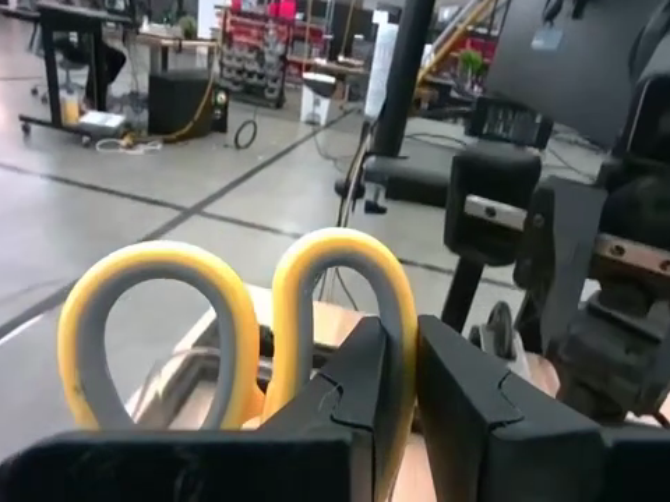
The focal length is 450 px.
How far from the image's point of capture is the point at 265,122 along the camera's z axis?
513.3 centimetres

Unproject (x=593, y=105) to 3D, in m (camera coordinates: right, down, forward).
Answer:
(0.404, -0.228, 0.682)

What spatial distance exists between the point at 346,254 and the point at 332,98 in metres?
5.697

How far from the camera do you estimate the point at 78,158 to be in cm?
328.7

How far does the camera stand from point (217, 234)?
2.621 m

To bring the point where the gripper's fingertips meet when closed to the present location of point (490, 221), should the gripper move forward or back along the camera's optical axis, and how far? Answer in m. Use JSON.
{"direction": "forward", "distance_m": 0.124}

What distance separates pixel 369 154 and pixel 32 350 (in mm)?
1508

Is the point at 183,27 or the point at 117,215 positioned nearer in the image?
the point at 117,215

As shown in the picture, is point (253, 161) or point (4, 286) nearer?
point (4, 286)

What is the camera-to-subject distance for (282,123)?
17.048ft

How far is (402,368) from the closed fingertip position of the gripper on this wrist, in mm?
16

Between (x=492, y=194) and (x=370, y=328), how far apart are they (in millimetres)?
158

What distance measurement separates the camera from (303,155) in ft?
14.058

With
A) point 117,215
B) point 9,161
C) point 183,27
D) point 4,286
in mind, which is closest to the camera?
point 4,286

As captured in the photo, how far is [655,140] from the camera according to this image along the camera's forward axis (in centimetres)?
18.5

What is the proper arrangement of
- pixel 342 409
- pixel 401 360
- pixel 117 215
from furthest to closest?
pixel 117 215 > pixel 401 360 > pixel 342 409

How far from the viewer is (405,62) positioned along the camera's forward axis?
2.344 feet

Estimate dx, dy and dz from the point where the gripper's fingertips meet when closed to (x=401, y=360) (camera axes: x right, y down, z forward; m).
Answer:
(-0.002, 0.003, -0.015)

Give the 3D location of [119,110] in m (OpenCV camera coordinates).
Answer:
(-1.827, -1.192, 3.926)

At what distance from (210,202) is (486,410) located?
3.075m

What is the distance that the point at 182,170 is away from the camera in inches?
134.61

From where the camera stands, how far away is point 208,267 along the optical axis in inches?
3.49

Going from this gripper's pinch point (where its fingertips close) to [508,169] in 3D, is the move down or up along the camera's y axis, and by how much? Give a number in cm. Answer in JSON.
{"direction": "up", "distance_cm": 6.1}

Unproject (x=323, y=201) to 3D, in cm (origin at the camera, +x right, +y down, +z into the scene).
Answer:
(-8.4, -36.4, 334.8)

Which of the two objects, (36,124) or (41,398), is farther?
(36,124)

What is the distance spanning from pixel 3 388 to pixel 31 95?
3891mm

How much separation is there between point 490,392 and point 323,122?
555.5cm
